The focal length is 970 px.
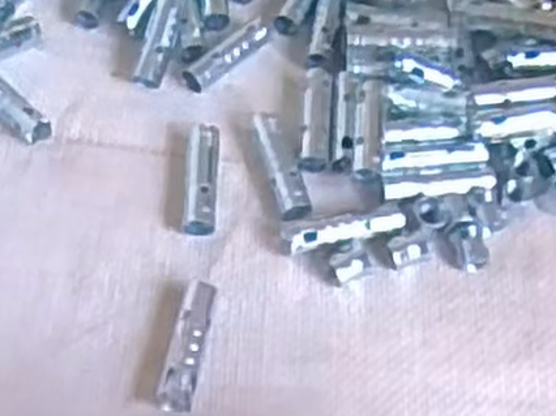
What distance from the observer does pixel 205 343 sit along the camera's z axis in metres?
0.293

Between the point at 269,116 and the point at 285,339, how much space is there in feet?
0.266

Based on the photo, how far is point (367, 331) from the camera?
30.3 cm

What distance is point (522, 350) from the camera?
30.6cm

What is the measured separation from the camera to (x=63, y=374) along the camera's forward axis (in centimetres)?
28.7

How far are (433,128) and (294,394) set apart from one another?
10.6 cm

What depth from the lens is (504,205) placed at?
324mm

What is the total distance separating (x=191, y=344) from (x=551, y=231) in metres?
0.128

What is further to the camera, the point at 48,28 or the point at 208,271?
the point at 48,28

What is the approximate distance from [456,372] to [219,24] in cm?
15.1

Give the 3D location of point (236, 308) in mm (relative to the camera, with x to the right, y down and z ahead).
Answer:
(-13, 31, 303)

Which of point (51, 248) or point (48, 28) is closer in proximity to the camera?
point (51, 248)

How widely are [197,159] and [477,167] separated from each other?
93 mm

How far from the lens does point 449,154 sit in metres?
0.330

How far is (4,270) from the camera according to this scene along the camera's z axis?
0.303 meters

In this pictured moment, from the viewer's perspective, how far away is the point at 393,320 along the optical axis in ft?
1.005

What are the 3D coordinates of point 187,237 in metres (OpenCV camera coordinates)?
(-0.029, 0.010, 0.314)

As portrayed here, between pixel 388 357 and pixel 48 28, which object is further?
pixel 48 28

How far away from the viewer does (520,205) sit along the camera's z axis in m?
0.328

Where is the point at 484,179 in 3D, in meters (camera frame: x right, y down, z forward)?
(0.068, -0.010, 0.325)

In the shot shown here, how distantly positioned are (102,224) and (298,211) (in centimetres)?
6.4
